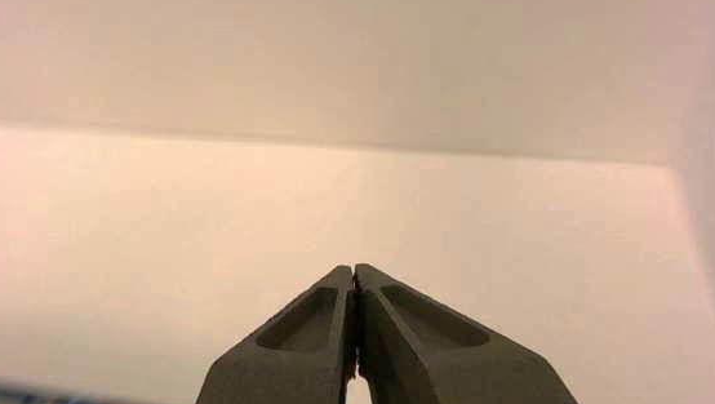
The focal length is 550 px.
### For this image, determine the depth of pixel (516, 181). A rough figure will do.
From where the picture was taken, pixel (516, 181) is about 58 centimetres away.

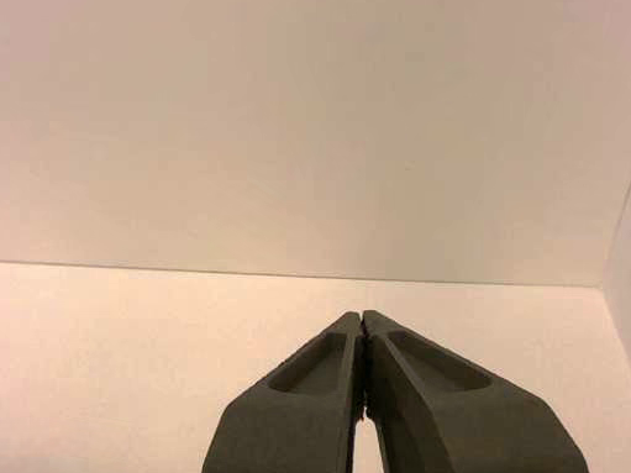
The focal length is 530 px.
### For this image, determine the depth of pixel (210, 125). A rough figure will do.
From where the picture was taken, pixel (210, 125) is about 51 centimetres away.

